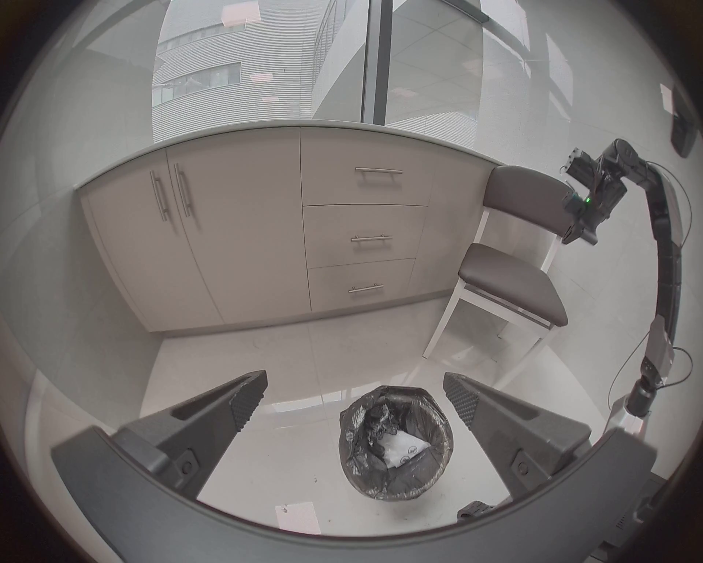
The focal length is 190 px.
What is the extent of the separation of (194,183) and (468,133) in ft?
5.085

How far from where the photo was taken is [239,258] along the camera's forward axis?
1.832 ft

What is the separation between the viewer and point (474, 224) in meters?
0.762

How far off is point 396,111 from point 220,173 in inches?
37.44

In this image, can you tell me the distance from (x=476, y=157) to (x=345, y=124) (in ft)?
1.709

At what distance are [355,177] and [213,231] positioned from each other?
455 millimetres

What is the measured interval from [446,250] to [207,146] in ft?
3.093

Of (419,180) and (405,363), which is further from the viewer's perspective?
(405,363)

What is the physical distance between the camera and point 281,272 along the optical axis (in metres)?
0.636

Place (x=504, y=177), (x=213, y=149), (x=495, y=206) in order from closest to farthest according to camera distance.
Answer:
(x=213, y=149) < (x=504, y=177) < (x=495, y=206)

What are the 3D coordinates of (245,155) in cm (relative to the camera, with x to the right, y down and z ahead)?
(-27.4, -32.7, 39.3)

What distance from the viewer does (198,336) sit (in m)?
0.741

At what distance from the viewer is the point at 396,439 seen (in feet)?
1.186

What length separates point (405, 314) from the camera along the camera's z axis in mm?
974

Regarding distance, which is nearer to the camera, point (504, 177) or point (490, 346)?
point (504, 177)

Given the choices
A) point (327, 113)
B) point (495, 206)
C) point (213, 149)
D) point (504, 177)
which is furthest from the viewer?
point (327, 113)

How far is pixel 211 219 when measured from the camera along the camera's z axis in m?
0.457

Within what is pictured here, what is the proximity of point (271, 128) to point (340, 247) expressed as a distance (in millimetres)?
416

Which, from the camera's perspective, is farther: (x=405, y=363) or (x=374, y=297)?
(x=374, y=297)

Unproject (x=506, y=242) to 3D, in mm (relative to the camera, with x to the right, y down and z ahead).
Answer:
(913, -231, 918)

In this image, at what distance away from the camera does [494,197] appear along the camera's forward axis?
0.619m

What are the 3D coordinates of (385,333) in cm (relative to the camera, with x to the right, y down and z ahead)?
(15.4, 24.1, 86.7)

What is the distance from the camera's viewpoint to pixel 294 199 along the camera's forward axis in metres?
0.506
